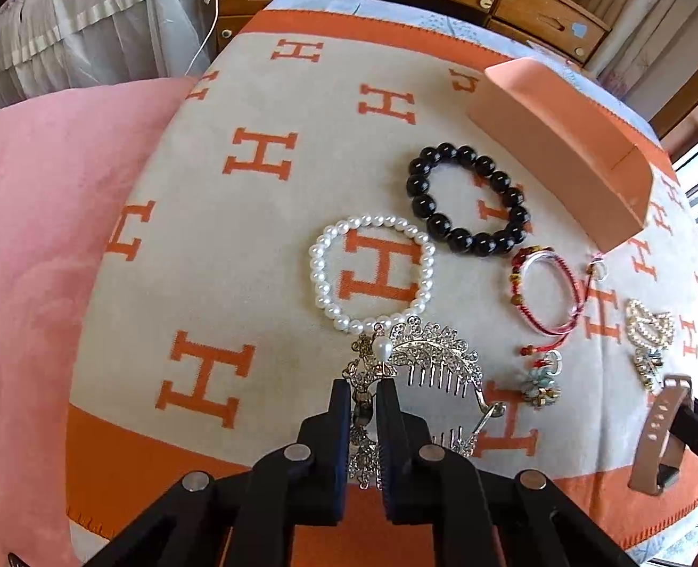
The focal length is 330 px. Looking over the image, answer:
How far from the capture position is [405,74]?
260 millimetres

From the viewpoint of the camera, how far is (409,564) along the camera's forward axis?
0.127 m

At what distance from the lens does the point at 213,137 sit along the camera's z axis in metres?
0.210

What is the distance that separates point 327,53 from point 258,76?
7.4cm

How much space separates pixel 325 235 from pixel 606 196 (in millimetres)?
211

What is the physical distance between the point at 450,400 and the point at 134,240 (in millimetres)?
204

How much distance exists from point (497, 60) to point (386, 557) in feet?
1.589

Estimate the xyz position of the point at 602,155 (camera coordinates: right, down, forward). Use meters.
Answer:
(0.269, -0.144, 0.253)

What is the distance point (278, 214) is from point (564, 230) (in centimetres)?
21.2

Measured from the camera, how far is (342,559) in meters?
0.126

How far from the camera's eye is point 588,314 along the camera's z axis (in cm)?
19.2

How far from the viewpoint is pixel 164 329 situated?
161 millimetres

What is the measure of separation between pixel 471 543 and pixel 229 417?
0.136 m

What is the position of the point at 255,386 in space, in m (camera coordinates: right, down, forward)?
(-0.048, 0.052, 0.157)

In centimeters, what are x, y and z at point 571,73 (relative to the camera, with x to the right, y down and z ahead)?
(34.1, -33.9, 34.5)

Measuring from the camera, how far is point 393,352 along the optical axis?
13.4 centimetres

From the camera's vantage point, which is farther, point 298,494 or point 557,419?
point 557,419

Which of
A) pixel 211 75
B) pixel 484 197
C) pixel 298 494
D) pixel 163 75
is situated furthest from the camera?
pixel 163 75

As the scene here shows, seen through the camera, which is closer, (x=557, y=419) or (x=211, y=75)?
(x=557, y=419)

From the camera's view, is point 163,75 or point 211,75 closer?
point 211,75

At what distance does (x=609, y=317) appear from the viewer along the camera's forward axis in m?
0.194

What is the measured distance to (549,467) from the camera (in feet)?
0.499

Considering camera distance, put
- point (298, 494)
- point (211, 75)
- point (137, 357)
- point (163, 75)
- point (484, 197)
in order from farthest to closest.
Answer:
point (163, 75) > point (211, 75) > point (484, 197) > point (137, 357) > point (298, 494)
